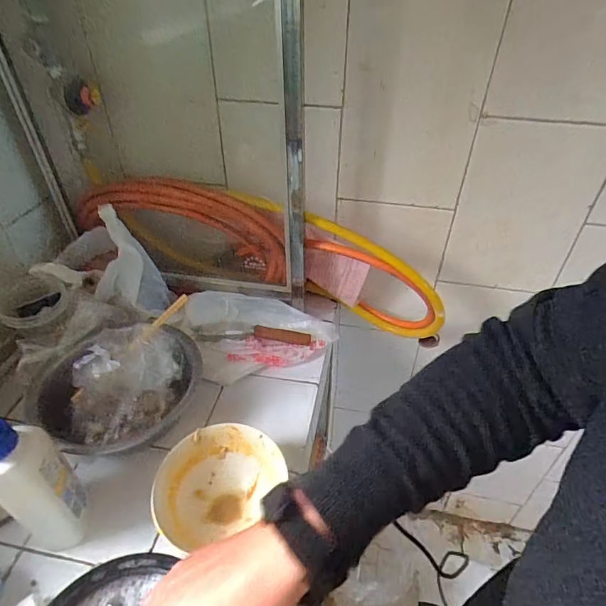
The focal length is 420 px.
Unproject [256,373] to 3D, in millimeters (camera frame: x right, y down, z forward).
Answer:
(-77, 117, 696)

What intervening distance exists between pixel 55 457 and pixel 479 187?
717 millimetres

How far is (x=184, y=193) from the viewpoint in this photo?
26.43 inches

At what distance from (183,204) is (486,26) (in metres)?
0.516

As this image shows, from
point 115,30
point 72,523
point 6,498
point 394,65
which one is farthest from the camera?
point 115,30

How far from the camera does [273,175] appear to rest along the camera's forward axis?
3.420 ft

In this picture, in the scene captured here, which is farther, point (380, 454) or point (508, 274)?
point (508, 274)

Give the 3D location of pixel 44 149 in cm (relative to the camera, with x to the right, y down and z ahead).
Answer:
(-41.7, -24.9, 67.8)

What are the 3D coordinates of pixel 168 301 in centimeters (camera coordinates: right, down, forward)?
(-25.5, -0.2, 80.1)

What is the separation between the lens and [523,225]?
29.05 inches

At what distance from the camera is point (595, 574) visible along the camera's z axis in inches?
8.79

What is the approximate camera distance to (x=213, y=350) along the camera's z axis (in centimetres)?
70.4

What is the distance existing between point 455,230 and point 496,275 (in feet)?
0.417

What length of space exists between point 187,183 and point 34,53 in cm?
26.7

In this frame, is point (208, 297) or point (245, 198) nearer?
point (245, 198)

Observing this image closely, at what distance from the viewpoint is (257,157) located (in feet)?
3.198

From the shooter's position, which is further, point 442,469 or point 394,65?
point 394,65

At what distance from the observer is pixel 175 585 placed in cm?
27.7

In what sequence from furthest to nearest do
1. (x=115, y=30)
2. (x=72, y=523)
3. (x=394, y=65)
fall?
(x=115, y=30) → (x=394, y=65) → (x=72, y=523)

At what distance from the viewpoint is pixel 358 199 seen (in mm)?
753

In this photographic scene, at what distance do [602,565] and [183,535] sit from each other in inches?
15.87

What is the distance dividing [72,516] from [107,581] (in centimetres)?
14.4

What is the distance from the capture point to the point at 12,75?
605mm
